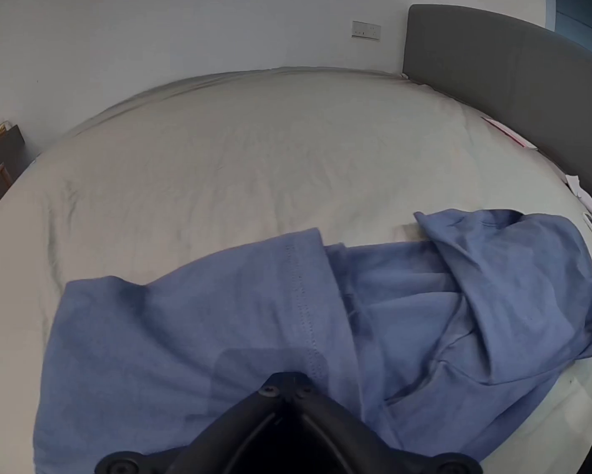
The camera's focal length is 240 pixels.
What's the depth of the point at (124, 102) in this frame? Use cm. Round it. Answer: 84 cm, roughly.
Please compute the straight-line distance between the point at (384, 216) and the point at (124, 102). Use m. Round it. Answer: That's roughly 1.27 m.
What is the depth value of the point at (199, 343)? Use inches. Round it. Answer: It's about 5 in away.
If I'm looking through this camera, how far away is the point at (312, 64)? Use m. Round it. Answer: Maybe 1.05 m.
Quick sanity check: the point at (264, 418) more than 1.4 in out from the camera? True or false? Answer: true
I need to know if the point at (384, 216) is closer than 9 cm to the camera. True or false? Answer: false
